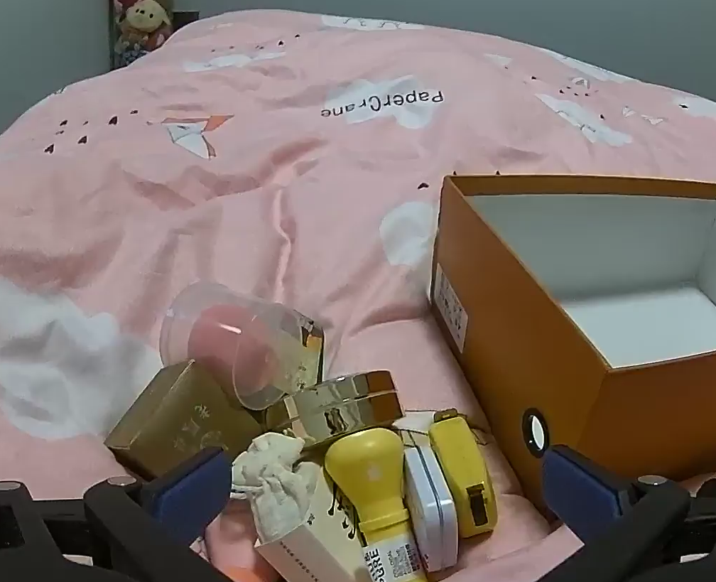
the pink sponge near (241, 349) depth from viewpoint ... 27 centimetres
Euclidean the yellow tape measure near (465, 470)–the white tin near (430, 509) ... 3 centimetres
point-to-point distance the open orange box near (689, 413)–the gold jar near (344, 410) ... 18 centimetres
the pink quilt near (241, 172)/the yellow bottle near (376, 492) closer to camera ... The yellow bottle
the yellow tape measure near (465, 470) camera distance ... 23 centimetres
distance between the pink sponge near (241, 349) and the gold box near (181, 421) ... 5 centimetres
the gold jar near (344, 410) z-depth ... 26 centimetres
